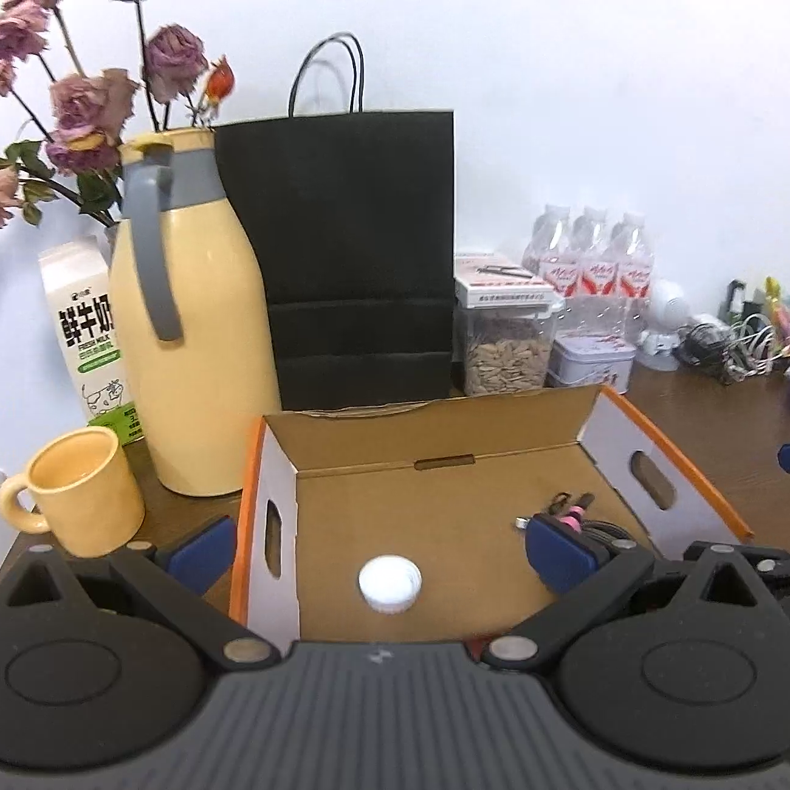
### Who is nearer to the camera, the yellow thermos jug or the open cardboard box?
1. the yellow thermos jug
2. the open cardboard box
1

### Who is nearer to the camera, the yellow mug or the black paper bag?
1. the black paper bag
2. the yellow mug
2

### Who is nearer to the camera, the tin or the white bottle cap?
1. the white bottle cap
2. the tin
1

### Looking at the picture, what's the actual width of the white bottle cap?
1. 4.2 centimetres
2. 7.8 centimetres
1

